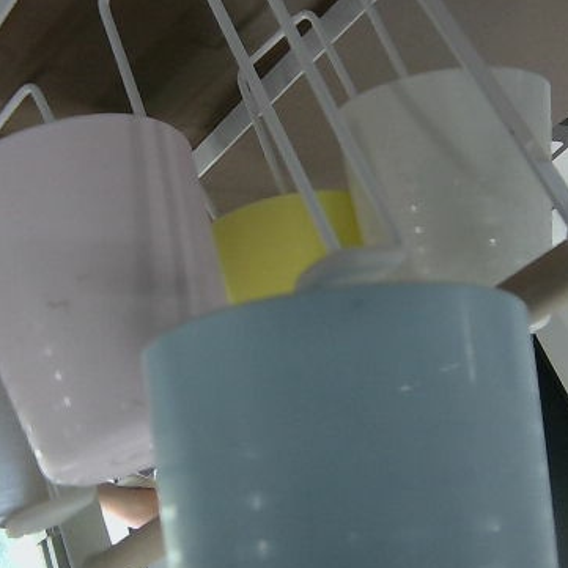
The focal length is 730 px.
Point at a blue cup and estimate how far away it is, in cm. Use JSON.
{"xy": [354, 472], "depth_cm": 9.9}
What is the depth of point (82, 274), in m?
0.177
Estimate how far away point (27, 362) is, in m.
0.179
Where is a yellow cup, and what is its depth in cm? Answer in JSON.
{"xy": [266, 239], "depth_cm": 26.3}
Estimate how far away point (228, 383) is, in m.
0.106
